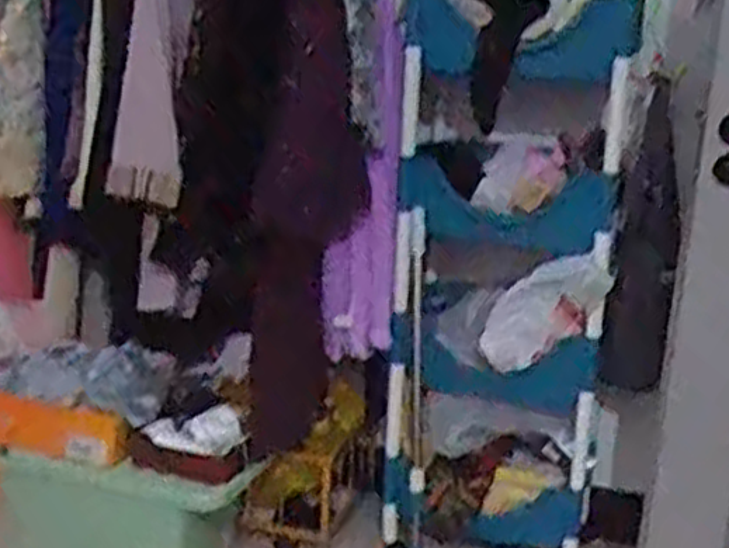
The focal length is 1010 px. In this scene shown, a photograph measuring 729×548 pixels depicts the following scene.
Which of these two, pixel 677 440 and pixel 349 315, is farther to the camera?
pixel 349 315

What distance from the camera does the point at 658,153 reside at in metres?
1.813

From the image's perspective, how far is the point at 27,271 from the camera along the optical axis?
6.899 feet

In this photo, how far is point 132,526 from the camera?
6.256 feet

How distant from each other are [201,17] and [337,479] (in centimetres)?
95.4

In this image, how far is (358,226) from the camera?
76.05 inches

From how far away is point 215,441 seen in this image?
1.908 metres

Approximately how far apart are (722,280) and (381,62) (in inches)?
26.75

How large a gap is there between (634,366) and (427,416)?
1.360 feet

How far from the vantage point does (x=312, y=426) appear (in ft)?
6.557

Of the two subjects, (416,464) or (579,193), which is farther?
(416,464)

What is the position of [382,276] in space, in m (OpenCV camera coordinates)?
(0.035, 0.004, 1.945)

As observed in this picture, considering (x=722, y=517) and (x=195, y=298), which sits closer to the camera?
(x=722, y=517)

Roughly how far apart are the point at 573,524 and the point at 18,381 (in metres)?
1.083

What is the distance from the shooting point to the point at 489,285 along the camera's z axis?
1.896m

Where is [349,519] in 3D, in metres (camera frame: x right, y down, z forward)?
(-0.031, 0.496, 2.037)

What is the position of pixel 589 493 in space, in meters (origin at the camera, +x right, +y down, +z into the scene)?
(0.444, 0.435, 1.982)

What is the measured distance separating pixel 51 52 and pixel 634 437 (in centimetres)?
129.1

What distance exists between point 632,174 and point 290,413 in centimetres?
80.3

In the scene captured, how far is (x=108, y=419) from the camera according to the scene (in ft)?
5.941

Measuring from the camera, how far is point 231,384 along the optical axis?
2.088 metres
